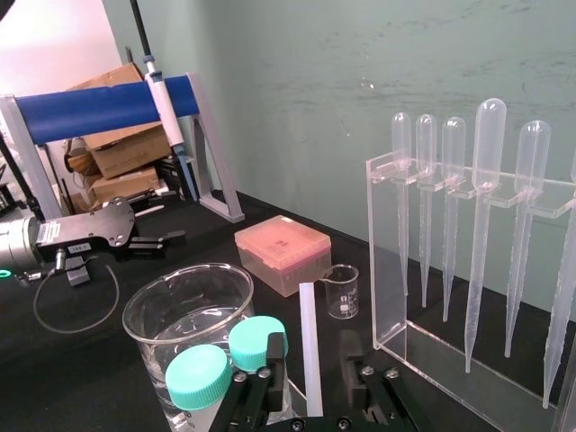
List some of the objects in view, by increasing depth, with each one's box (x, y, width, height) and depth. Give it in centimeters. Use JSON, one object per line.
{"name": "tube with teal cap", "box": [166, 345, 66, 87], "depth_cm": 18.1}
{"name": "plastic transfer pipette", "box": [505, 121, 46, 236], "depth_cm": 18.2}
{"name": "plastic transfer pipette", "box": [464, 98, 43, 275], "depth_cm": 19.0}
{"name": "tube with teal cap", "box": [229, 316, 64, 108], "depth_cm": 20.4}
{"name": "plastic transfer pipette", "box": [442, 117, 24, 205], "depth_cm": 21.4}
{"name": "plastic transfer pipette", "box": [416, 114, 21, 194], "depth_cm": 23.4}
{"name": "plastic transfer pipette", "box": [392, 112, 19, 183], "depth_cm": 25.2}
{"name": "clear acrylic rack", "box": [366, 152, 210, 280], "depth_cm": 27.6}
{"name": "glass beaker", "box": [122, 264, 132, 167], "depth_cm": 29.3}
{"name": "glass beaker", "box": [320, 265, 39, 55], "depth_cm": 40.6}
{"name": "pink plastic box", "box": [235, 216, 96, 81], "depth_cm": 43.8}
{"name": "blue roller stand", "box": [16, 76, 183, 70], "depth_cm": 50.7}
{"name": "cardboard box", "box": [91, 167, 68, 36], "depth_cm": 170.8}
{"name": "cardboard box", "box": [71, 63, 99, 116], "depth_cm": 174.1}

